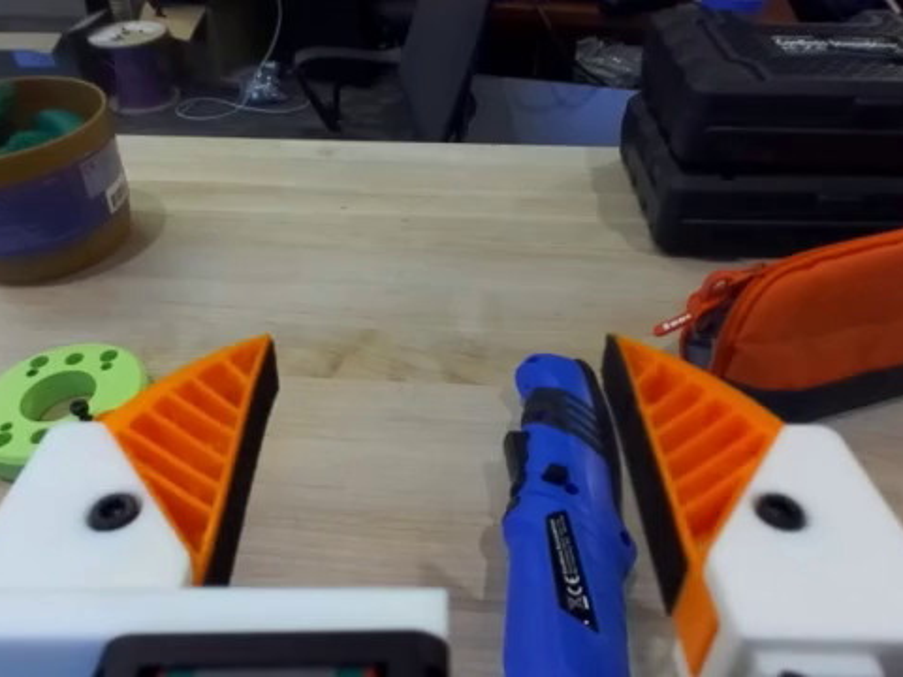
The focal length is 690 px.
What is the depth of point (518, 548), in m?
0.279
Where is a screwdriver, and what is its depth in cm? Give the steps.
Position in the image: (569, 508)
Edge pixels: (503, 515), (621, 515)
Apparent span = 621 − 503 = 118 px
Actual span ≈ 5.0 cm
Distance = focal length × actual span / apparent span = 690 × 5.0 / 118 = 29.2 cm
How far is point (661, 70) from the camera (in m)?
0.505
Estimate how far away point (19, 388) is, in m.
0.371
